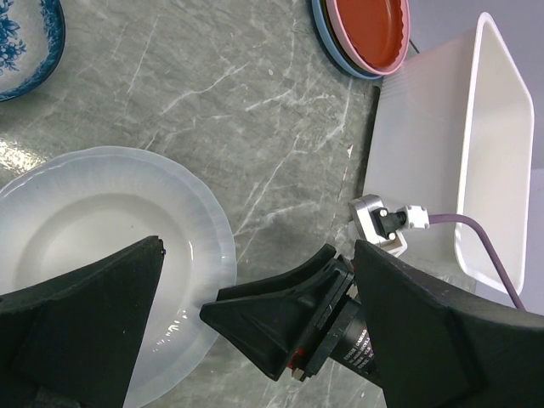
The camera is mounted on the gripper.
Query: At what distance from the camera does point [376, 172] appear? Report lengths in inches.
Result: 19.5
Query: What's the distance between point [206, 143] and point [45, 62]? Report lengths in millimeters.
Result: 160
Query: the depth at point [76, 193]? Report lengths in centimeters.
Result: 24.0
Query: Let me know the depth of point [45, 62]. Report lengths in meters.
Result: 0.217
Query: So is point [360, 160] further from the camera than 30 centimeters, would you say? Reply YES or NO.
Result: YES
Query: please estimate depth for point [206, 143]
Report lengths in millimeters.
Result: 352
